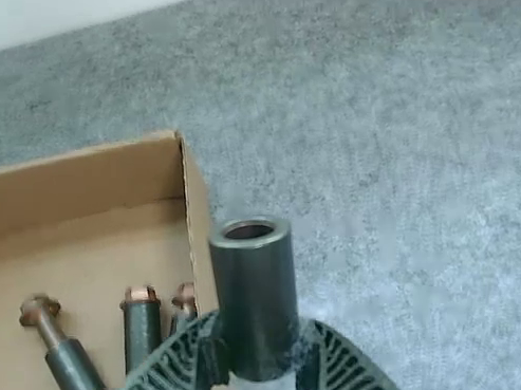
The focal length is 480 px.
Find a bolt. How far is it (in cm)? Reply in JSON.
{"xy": [39, 310], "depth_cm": 23.9}
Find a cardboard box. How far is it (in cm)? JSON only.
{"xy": [79, 225], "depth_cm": 28.0}
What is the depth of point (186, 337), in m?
0.112
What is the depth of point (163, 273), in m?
0.260
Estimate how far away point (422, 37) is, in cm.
31.4
